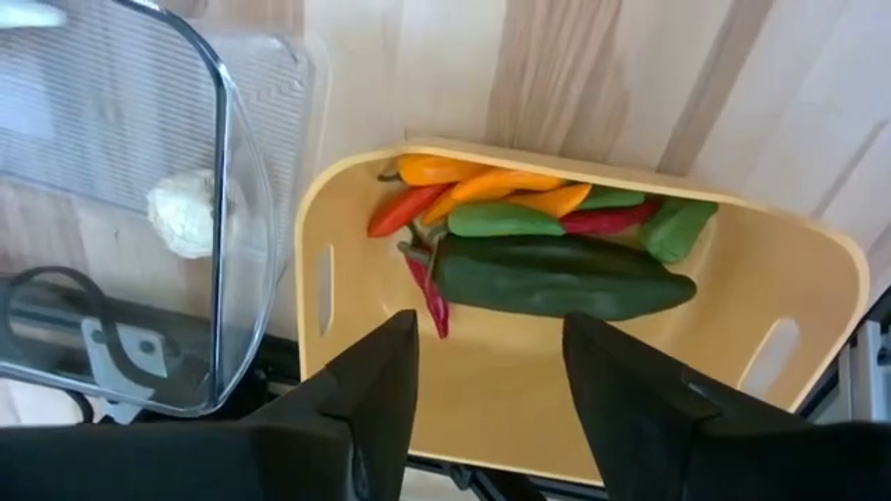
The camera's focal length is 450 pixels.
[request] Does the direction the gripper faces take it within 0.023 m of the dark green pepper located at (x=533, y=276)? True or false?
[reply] False.
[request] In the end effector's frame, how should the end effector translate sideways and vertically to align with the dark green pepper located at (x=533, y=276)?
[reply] Right by 0.030 m; down by 0.028 m.
